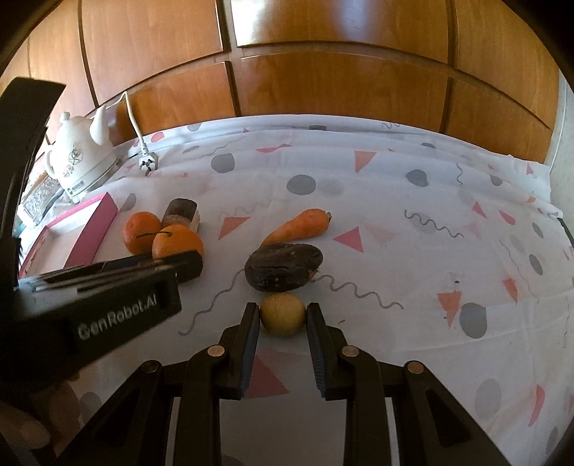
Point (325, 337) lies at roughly 9 cm from the camera.
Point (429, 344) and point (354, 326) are 5 cm apart.
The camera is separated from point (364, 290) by 14 cm.
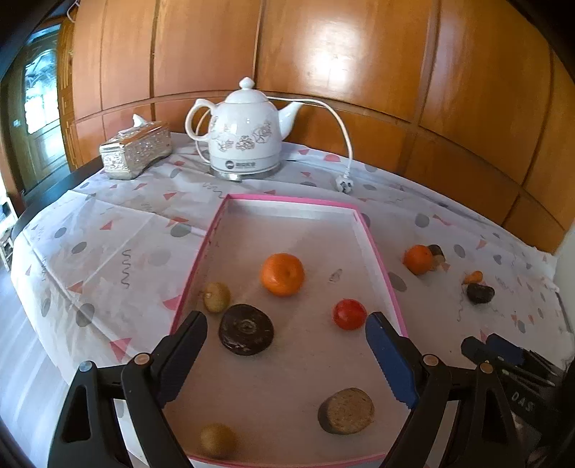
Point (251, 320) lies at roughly 16 cm from the camera.
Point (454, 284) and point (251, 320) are 29 cm apart.
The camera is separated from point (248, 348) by 15 cm.
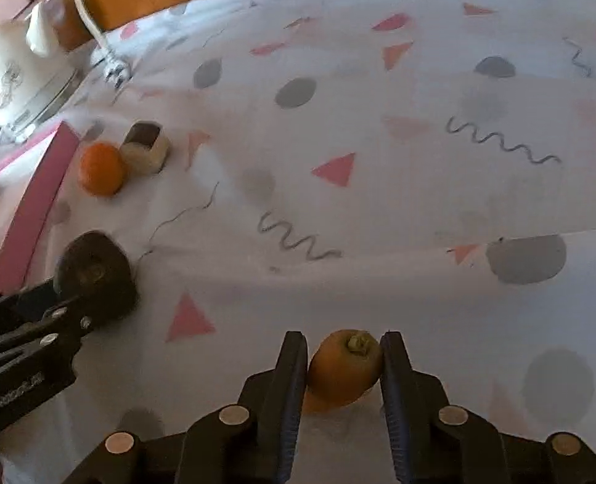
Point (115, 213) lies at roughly 24 cm from the camera.
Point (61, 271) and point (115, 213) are 7 cm apart.
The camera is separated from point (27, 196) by 25 cm.
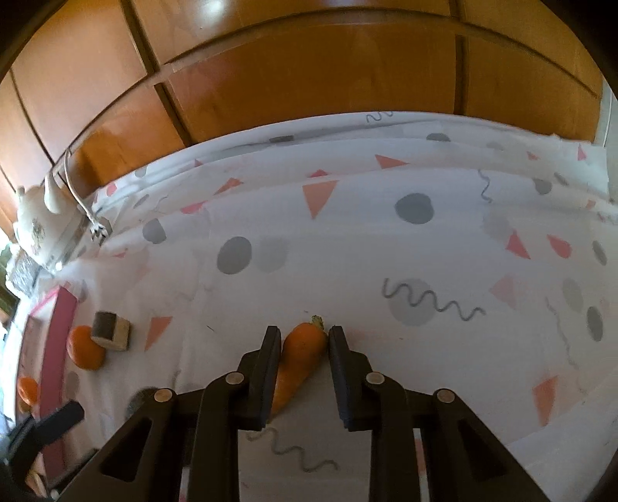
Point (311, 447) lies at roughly 9 cm from the camera.
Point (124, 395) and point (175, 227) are 15 cm apart.
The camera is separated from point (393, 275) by 14 cm.
